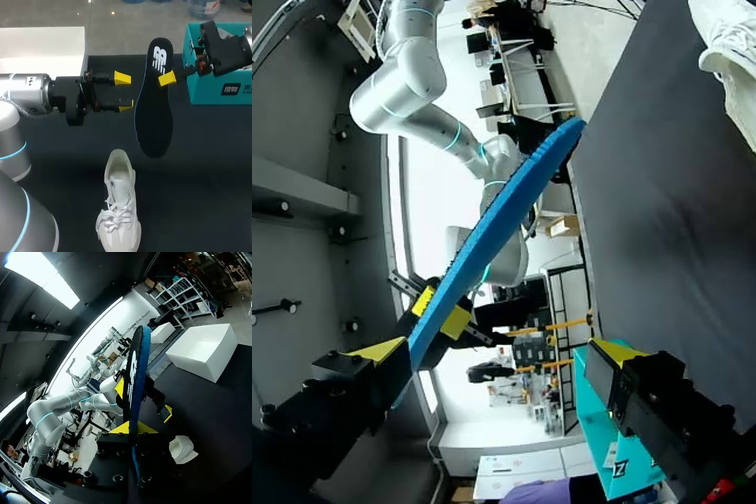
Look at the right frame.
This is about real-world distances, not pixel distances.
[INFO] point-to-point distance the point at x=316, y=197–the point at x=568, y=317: 3.47m
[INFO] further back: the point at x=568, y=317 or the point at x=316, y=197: the point at x=568, y=317
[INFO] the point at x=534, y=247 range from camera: 3.31m
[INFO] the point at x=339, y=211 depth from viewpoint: 2.45m
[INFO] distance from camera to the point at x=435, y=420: 3.18m
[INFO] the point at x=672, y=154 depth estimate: 0.32m
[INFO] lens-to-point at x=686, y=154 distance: 0.29m
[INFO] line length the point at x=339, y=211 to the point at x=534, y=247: 2.56m
